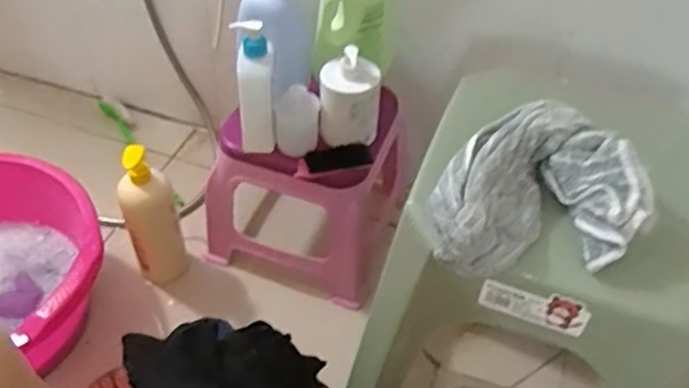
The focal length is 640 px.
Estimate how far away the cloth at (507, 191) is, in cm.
55.5
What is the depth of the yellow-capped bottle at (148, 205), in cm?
103.6
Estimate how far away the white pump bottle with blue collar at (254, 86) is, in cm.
89.0
